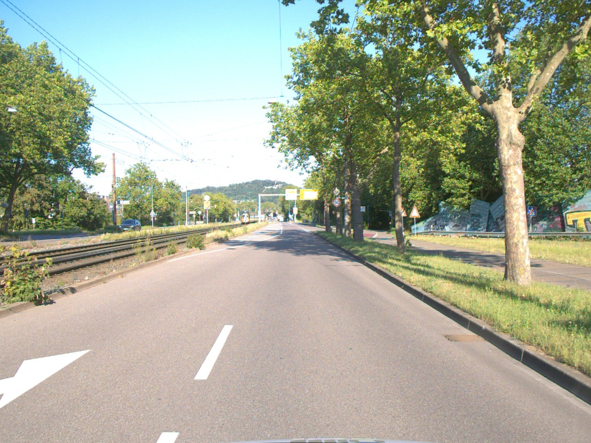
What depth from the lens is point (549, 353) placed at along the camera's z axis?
6.43 meters

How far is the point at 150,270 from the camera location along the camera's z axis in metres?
17.5

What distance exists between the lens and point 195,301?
36.3ft

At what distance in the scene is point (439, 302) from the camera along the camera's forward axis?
10.6m

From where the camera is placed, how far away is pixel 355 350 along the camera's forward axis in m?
7.04

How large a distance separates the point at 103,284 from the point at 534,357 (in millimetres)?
10111

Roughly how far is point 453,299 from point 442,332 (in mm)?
2097

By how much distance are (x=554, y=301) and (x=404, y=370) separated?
437 cm

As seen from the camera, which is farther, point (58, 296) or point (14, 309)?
point (58, 296)

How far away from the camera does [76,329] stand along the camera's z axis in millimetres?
8217

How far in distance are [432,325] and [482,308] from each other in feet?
2.80

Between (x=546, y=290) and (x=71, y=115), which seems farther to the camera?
(x=71, y=115)

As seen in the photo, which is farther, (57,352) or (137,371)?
(57,352)

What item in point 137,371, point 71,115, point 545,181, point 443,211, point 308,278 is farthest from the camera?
point 443,211

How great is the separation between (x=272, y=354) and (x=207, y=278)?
339 inches

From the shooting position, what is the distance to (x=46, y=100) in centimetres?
5109

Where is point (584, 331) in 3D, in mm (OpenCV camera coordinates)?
(3360, 1225, 6894)

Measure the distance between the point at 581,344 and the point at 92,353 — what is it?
5393 mm

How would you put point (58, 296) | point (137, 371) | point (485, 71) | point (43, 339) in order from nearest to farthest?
1. point (137, 371)
2. point (43, 339)
3. point (58, 296)
4. point (485, 71)

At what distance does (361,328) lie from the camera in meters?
8.53

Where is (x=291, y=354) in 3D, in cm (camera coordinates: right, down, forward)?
(-5, 145, 685)

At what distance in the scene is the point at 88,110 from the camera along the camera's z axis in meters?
64.5

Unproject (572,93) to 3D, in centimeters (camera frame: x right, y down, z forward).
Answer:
(712, -314, 1518)
